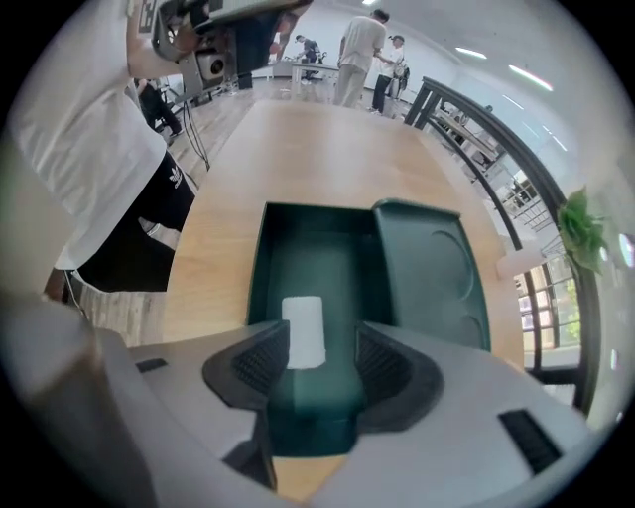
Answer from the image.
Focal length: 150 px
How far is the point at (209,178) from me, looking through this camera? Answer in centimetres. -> Somewhere near 25.3 centimetres.
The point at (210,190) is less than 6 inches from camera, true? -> Nope.
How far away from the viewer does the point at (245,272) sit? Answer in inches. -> Approximately 7.4 inches.
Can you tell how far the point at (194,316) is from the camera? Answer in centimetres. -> The camera is 14.8 centimetres from the point at (194,316).
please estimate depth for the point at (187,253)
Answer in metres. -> About 0.181 metres.
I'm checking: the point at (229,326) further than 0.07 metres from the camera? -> Yep.
